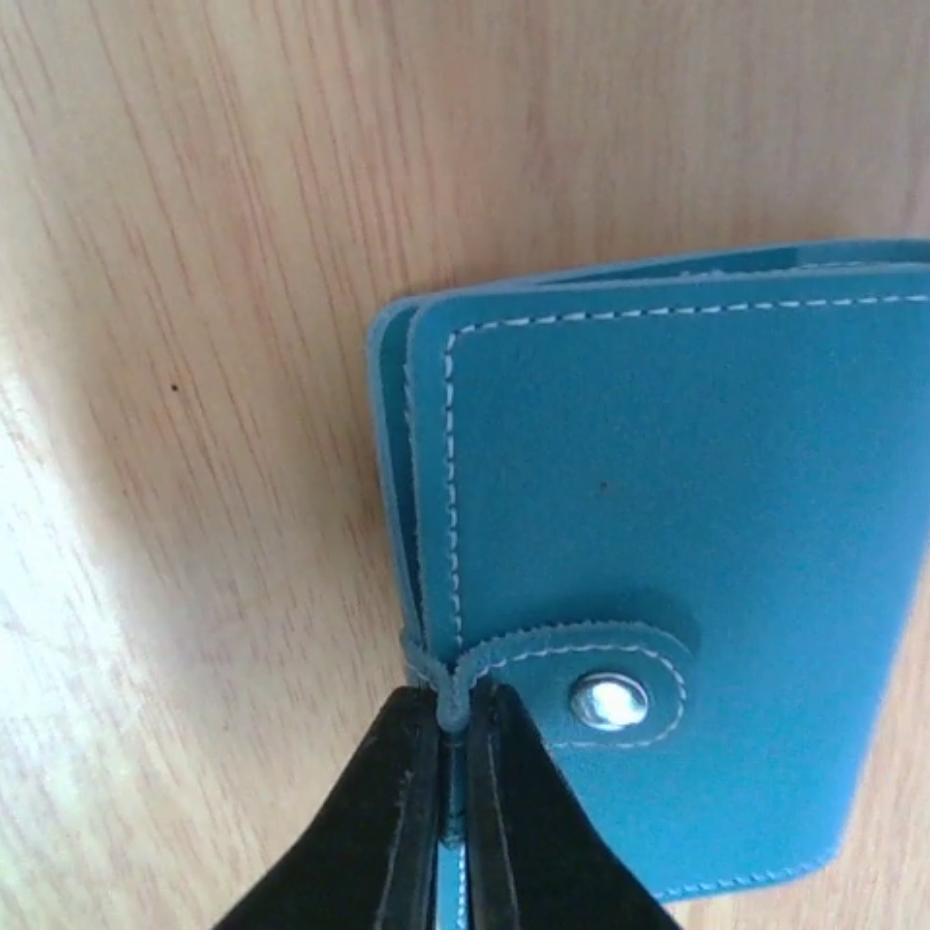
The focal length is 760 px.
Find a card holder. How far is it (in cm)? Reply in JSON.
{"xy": [667, 469], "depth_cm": 8.4}
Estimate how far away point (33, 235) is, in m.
0.075
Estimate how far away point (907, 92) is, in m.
0.096
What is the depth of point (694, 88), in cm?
8.8
